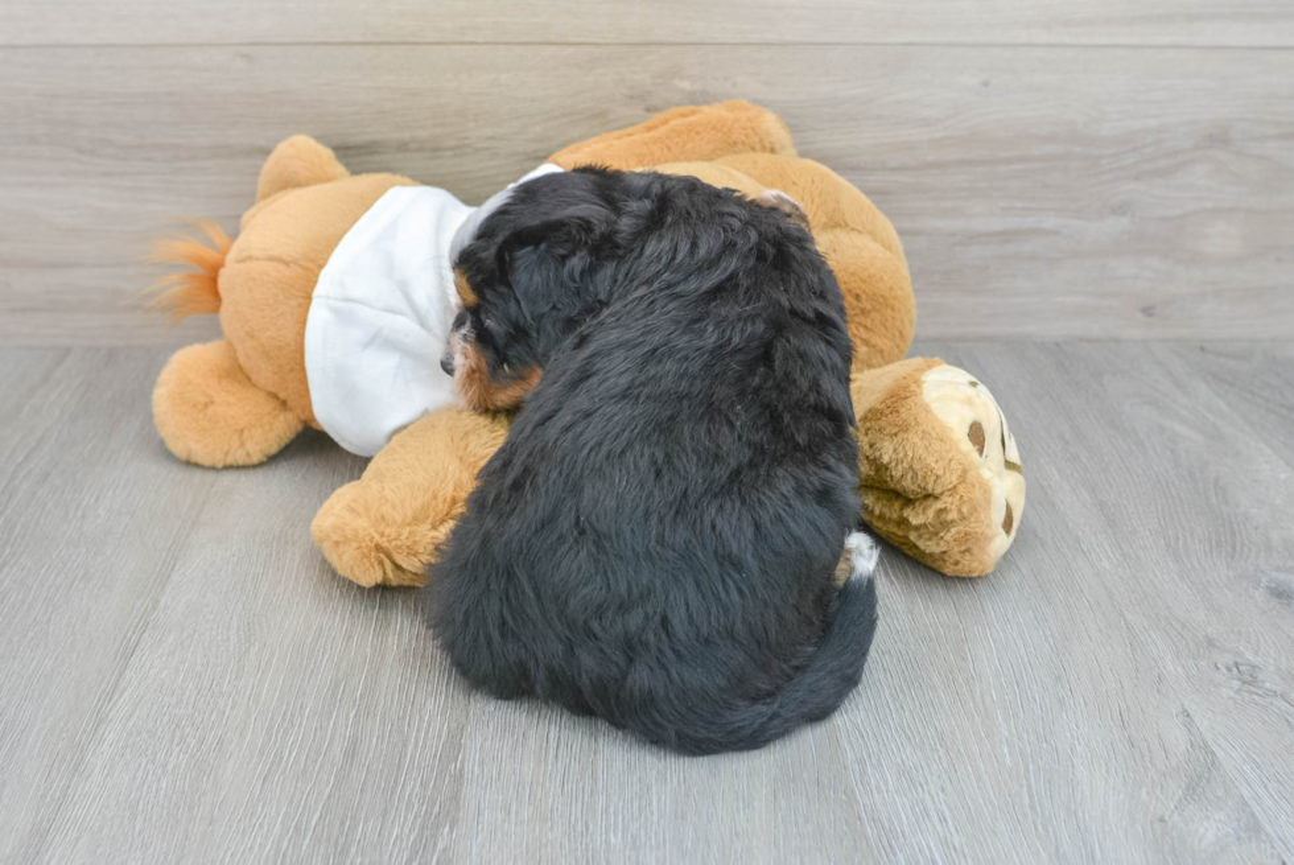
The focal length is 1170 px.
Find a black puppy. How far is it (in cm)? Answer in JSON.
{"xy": [658, 462], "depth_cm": 50.2}
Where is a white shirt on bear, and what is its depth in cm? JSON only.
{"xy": [390, 316], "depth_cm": 66.4}
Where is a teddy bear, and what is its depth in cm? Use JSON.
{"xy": [391, 318], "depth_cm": 66.3}
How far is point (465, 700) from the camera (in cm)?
56.0
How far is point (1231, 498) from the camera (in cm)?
70.4
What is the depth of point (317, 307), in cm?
66.3
